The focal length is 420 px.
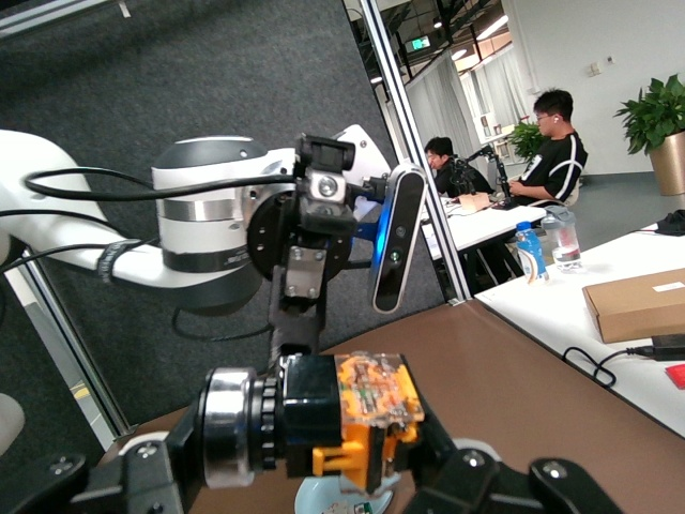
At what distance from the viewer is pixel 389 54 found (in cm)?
118.2

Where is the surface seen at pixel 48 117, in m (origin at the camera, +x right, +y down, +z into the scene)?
(-0.849, -0.406, 1.175)

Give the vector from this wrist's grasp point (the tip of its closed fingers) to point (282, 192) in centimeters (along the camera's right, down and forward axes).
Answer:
(-3.7, -11.0, 14.9)

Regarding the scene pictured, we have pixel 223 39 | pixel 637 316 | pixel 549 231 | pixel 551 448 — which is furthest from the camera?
pixel 549 231

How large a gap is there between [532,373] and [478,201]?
1.921 meters

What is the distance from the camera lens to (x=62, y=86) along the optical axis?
1.165 m

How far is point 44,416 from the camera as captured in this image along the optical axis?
1.111 m

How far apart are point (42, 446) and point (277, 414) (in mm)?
1289

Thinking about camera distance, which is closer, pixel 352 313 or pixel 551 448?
pixel 551 448

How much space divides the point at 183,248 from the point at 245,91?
103.3 centimetres

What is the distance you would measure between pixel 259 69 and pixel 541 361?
43.38 inches

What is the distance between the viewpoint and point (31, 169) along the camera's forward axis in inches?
15.23

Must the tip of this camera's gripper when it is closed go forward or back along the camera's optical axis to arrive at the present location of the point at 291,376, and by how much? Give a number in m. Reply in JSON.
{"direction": "back", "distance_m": 0.035}

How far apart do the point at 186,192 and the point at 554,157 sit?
2953 millimetres

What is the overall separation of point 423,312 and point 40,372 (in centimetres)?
115.2

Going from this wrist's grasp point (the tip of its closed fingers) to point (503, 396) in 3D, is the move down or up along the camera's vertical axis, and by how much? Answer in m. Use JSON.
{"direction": "down", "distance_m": 0.214}

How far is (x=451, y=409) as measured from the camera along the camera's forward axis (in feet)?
2.759

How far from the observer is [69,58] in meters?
1.152

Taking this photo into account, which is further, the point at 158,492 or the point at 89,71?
the point at 89,71

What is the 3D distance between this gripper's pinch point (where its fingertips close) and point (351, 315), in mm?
1218

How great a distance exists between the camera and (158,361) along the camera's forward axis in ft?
4.362

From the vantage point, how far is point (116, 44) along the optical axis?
1.163 metres

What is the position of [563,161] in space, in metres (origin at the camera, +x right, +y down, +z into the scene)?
(1.438, -0.644, 2.708)

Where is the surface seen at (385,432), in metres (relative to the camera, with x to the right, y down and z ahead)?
(0.012, 0.049, 0.117)

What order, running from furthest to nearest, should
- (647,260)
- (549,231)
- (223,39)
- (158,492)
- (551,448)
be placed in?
1. (549,231)
2. (223,39)
3. (647,260)
4. (551,448)
5. (158,492)

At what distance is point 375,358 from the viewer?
143 mm

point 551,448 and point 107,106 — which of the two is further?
point 107,106
